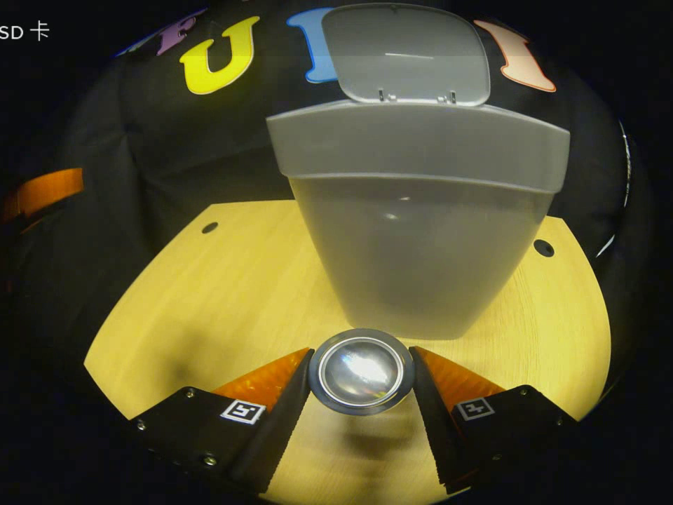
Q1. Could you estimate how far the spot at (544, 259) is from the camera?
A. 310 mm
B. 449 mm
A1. A

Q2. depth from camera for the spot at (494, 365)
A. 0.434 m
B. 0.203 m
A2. B

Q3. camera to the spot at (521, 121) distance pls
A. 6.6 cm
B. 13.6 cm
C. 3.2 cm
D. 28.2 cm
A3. A

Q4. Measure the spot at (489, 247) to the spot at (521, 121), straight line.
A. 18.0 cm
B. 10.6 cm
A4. B

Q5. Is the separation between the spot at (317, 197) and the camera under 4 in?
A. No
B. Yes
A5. A

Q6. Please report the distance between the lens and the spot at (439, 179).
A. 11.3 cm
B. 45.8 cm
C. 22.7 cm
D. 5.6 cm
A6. A

